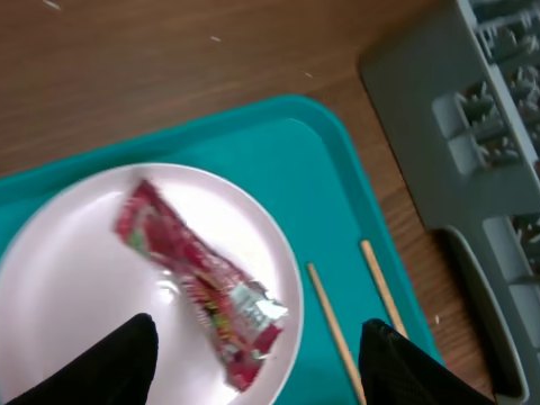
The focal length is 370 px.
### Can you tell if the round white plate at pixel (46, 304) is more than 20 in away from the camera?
no

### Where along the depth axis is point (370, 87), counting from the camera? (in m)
0.324 m

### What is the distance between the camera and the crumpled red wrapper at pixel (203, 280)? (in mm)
214 mm

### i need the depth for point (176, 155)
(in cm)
26.1 cm

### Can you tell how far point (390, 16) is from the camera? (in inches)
13.9 in

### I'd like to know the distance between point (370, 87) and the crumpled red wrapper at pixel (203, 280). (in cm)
22.4 cm

